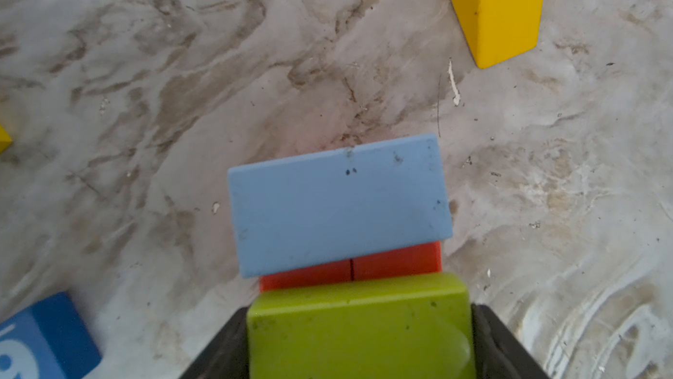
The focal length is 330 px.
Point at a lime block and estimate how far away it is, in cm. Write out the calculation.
Position in the image: (362, 360)
Edge pixels: (249, 362), (473, 338)
Size in the image = √((473 − 249)² + (362 − 338)²) = 225 px
Real size ≈ 5.8 cm
Distance = focal length × real size ÷ size in the image = 330 × 5.8 ÷ 225 = 8.5 cm
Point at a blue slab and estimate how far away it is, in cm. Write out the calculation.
Position in the image: (338, 204)
Edge pixels: (232, 224), (445, 186)
Size in the image = √((445 − 232)² + (224 − 186)²) = 216 px
Real size ≈ 6.0 cm
Distance = focal length × real size ÷ size in the image = 330 × 6.0 ÷ 216 = 9.2 cm
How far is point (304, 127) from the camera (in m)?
0.138
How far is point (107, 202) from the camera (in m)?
0.130
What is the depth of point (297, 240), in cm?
9.1
